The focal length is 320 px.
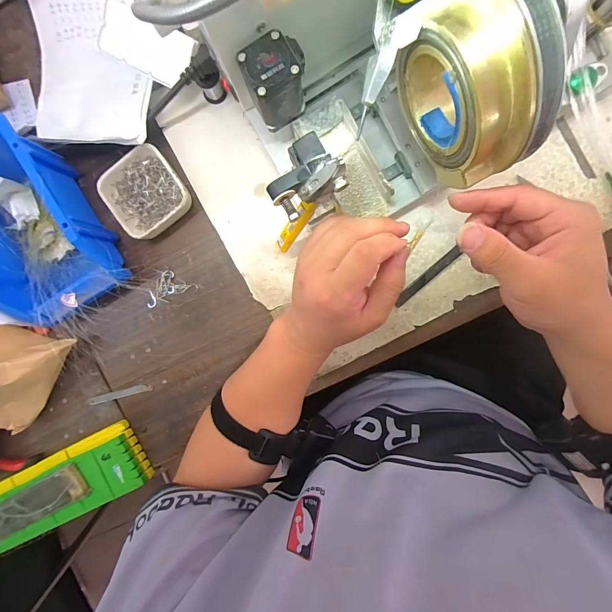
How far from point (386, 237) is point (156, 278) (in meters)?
0.284

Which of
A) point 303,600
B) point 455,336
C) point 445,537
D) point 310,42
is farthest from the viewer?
point 455,336

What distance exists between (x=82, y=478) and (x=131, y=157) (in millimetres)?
380

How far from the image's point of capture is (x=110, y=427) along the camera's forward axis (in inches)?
15.82

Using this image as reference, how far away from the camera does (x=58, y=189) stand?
33.6 centimetres

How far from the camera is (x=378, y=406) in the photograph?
0.385 metres

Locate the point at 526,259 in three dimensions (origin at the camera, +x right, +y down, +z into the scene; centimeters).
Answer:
(14.9, -3.1, 21.9)

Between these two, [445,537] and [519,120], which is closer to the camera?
[519,120]

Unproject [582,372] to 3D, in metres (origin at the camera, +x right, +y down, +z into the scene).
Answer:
(0.234, 0.057, 0.272)

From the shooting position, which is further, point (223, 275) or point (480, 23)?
point (223, 275)

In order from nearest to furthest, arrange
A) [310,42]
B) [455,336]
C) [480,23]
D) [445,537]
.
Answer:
[480,23] → [445,537] → [310,42] → [455,336]

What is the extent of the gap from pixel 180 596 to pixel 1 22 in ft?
2.032

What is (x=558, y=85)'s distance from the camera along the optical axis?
6.88 inches

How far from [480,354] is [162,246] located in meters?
0.431

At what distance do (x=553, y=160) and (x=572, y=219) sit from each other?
19.1 centimetres

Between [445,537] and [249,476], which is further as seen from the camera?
[249,476]

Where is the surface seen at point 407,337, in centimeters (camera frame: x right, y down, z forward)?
(11.8, 3.7, 37.5)

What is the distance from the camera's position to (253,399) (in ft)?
1.013

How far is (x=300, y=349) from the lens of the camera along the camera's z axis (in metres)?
0.297

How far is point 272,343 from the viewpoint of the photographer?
0.311 meters

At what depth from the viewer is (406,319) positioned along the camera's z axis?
0.373 meters

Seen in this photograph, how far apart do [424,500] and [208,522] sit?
0.192 meters

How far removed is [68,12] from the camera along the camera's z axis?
0.374 meters
